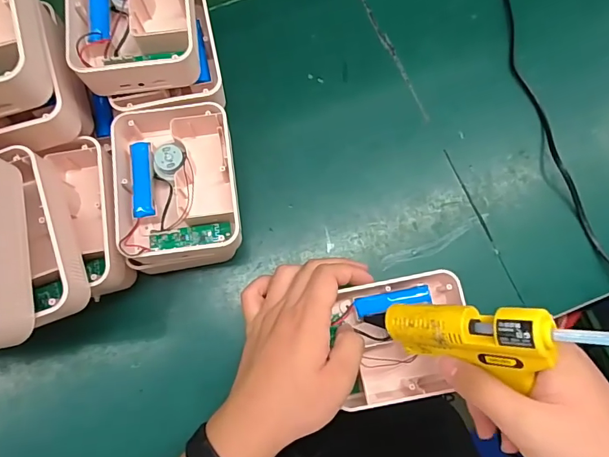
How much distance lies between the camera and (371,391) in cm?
39.3

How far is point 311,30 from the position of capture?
1.558 feet

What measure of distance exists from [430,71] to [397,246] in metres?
0.196

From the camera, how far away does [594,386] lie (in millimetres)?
283

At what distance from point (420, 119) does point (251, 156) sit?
7.16 inches

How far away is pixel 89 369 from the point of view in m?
0.387

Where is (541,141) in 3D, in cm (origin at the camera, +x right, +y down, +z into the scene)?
(24.2, -9.0, 45.7)

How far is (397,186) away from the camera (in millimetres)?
442

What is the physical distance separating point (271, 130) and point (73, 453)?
1.153 feet

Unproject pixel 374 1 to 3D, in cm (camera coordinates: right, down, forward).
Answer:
(7.8, -25.5, 48.4)

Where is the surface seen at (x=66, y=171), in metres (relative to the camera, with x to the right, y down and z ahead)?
(-0.217, -0.052, 0.376)

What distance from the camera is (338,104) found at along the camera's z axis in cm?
45.9

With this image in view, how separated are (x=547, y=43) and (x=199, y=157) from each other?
39.0 centimetres

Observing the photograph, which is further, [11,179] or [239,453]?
[239,453]

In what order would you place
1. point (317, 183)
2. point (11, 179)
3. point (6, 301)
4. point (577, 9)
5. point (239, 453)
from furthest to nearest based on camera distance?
1. point (577, 9)
2. point (317, 183)
3. point (239, 453)
4. point (11, 179)
5. point (6, 301)

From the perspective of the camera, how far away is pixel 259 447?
0.310 metres

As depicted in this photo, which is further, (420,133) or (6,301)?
(420,133)

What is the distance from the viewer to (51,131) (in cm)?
31.8

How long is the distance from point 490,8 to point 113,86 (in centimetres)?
41.0

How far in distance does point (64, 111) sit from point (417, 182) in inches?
12.94

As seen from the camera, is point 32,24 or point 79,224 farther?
point 79,224

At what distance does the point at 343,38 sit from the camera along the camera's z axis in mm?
476

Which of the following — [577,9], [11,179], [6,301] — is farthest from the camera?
[577,9]
